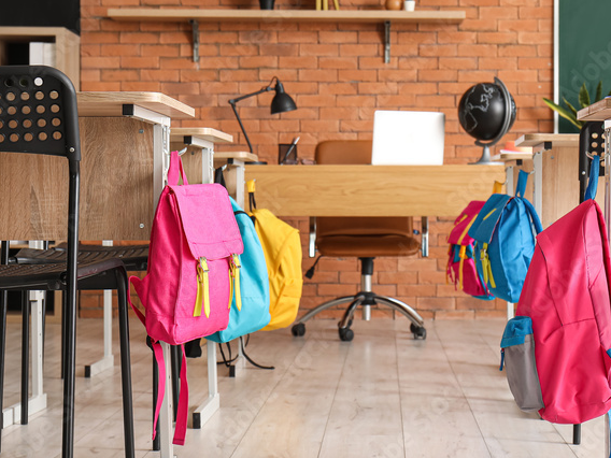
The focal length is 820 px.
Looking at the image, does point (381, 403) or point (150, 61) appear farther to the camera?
point (150, 61)

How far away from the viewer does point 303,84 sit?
4.80 meters

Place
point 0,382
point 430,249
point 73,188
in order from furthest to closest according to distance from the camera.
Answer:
point 430,249 → point 0,382 → point 73,188

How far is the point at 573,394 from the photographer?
1.62 meters

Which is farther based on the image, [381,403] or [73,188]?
[381,403]

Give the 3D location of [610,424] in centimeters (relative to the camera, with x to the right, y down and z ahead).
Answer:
(64, 41, 170)

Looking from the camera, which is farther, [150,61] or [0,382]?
[150,61]

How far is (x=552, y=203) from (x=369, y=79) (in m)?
2.09

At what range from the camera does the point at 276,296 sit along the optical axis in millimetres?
2617

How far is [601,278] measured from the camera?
164cm

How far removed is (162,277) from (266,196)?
4.80 ft

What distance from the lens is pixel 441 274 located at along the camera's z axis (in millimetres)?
4763

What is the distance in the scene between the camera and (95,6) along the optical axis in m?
4.86

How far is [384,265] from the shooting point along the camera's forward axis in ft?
15.7

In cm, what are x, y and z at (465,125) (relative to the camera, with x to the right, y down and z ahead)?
(65, -42, 334)

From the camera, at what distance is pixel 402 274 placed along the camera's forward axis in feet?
15.7

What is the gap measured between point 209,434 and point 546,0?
354cm

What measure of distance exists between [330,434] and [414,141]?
1.43 meters

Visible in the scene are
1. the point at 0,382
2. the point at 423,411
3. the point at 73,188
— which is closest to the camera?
the point at 73,188

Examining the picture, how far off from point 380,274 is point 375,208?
172 centimetres

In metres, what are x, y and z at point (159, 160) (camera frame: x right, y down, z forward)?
(-0.34, -0.16, 1.90)

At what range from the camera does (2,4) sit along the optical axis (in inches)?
190

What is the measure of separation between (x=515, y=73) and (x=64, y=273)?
3757 millimetres
